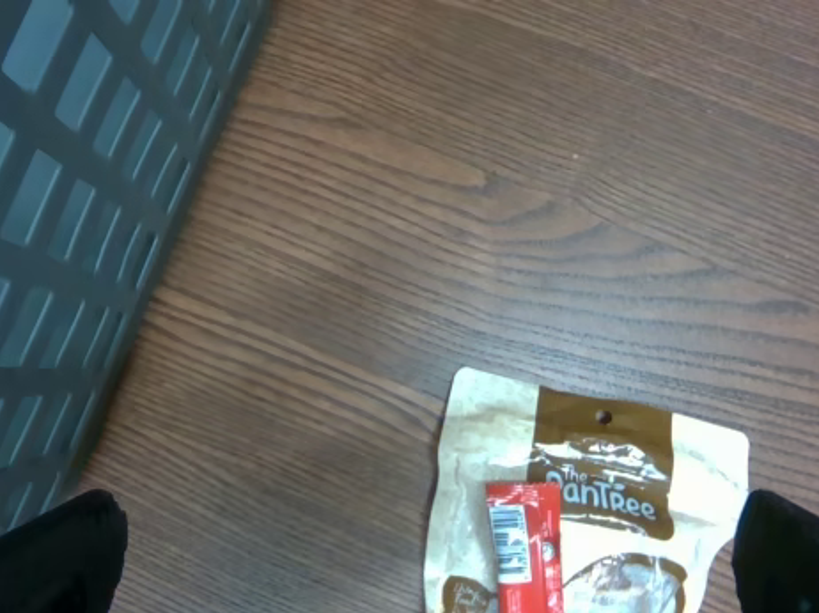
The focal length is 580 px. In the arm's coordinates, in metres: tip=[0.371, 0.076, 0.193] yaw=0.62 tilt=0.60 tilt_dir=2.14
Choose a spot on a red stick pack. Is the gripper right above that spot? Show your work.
Red stick pack: at (522, 504)
Where the gripper would land: (403, 444)
Offset right in the image: about 0.054 m
Offset up in the image: about -0.025 m
Image right, in the arm's axes = (cos(yaw), sin(yaw)) = (cos(0.62), sin(0.62)) = (0.814, 0.581)
Image up, in the arm's axes = (-sin(yaw), cos(yaw)) = (-0.581, 0.814)
Move = offset right * image right + offset up * image up = 0.054 * (0.814, 0.581) + (-0.025) * (-0.581, 0.814) = (0.058, 0.011) m
Goal = tip + move = (0.371, 0.076) + (0.058, 0.011) = (0.429, 0.087) m
Distance to move = sqrt(0.058^2 + 0.011^2) = 0.059 m
Lined up (within 0.02 m)? 0.059 >= 0.02, so no
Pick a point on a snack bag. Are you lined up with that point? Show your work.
Snack bag: at (649, 468)
Where the gripper would land: (403, 444)
Offset right in the image: about 0.118 m
Offset up in the image: about -0.010 m
Image right, in the arm's axes = (cos(yaw), sin(yaw)) = (cos(0.62), sin(0.62)) = (0.814, 0.581)
Image up, in the arm's axes = (-sin(yaw), cos(yaw)) = (-0.581, 0.814)
Move = offset right * image right + offset up * image up = 0.118 * (0.814, 0.581) + (-0.010) * (-0.581, 0.814) = (0.102, 0.060) m
Goal = tip + move = (0.371, 0.076) + (0.102, 0.060) = (0.473, 0.136) m
Distance to move = sqrt(0.102^2 + 0.060^2) = 0.118 m
Lined up (within 0.02 m)? 0.118 >= 0.02, so no
